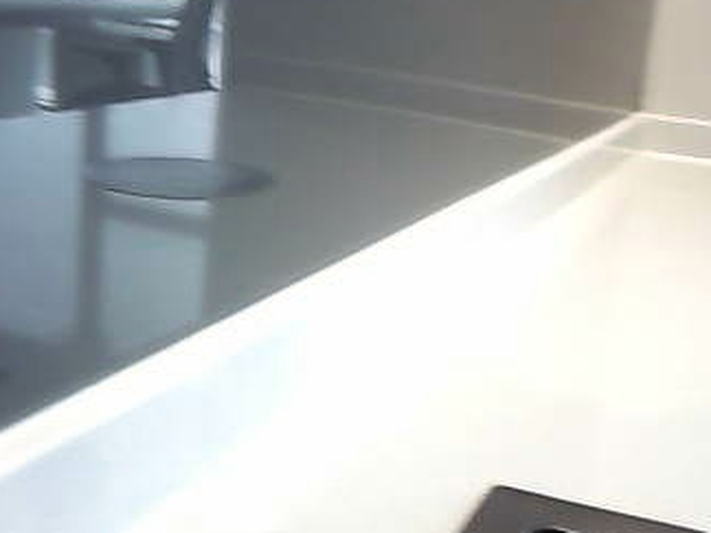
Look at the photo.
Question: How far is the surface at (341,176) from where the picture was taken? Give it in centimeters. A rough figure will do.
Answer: About 56 centimeters from the camera.

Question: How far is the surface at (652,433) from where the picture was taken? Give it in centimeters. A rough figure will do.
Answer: About 47 centimeters from the camera.

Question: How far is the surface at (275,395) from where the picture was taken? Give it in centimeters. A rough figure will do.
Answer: About 47 centimeters from the camera.

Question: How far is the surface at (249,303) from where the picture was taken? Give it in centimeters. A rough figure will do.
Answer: About 48 centimeters from the camera.

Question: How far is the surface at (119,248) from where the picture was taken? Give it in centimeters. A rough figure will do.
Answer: About 40 centimeters from the camera.

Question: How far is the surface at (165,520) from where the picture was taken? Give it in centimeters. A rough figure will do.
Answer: About 38 centimeters from the camera.

